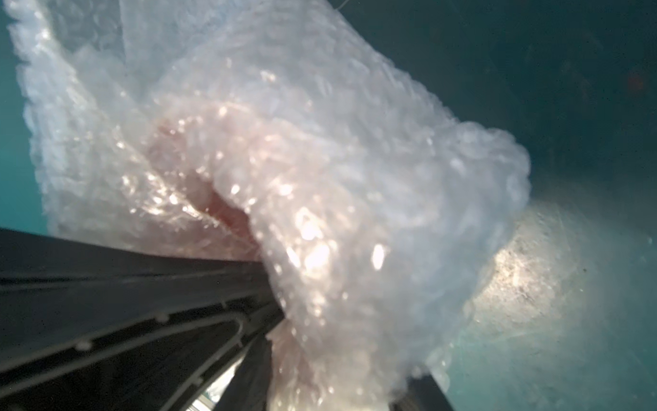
Less than 2.4 inches between the lens and the spot at pixel (274,326)? (Y/N) N
Less than 2 inches between the lens and the spot at pixel (602,255)? (Y/N) N
Less than 2.4 inches between the lens and the spot at pixel (525,229)? (Y/N) N
Less than 7 inches between the lens and the spot at pixel (255,357)? (Y/N) Y
Less than 2.6 inches between the lens and the spot at pixel (626,201)? (Y/N) N
Less than 2 inches between the lens and the spot at pixel (596,233)? (Y/N) N
